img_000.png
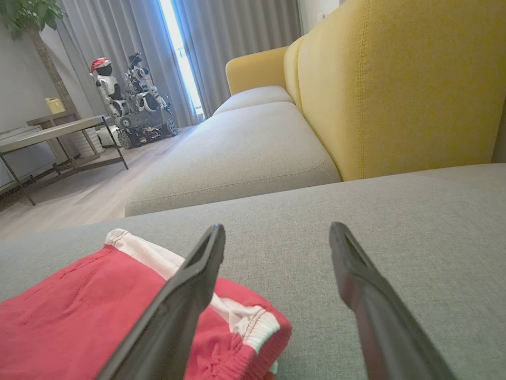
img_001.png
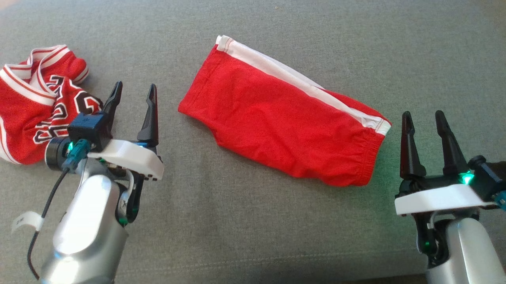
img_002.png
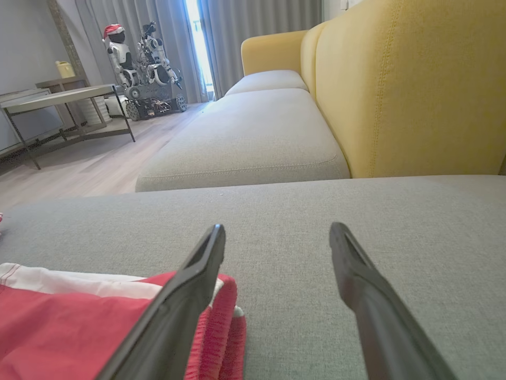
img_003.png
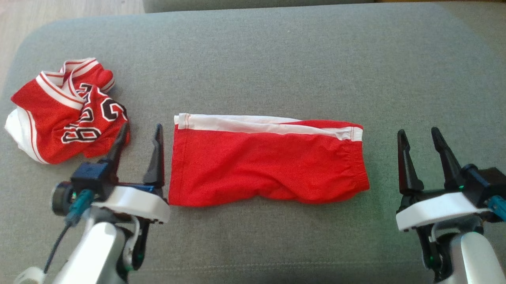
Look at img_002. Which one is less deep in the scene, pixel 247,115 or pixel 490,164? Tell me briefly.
Looks like pixel 490,164.
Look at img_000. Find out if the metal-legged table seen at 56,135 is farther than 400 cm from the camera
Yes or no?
No
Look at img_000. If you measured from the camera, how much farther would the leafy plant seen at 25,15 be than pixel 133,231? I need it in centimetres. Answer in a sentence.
The leafy plant seen at 25,15 is 229.8 cm farther back.
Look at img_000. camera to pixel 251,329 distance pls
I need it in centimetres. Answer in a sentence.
Its depth is about 14.4 cm.
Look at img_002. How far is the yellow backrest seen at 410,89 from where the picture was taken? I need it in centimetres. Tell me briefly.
46.8 cm from the camera.
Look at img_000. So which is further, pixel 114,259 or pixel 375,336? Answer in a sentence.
Pixel 114,259 is the more distant one.
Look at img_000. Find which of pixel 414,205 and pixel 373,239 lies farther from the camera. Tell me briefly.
Probably pixel 414,205.
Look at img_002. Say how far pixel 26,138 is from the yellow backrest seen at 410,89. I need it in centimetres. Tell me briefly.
Best guess: 280.6 cm.
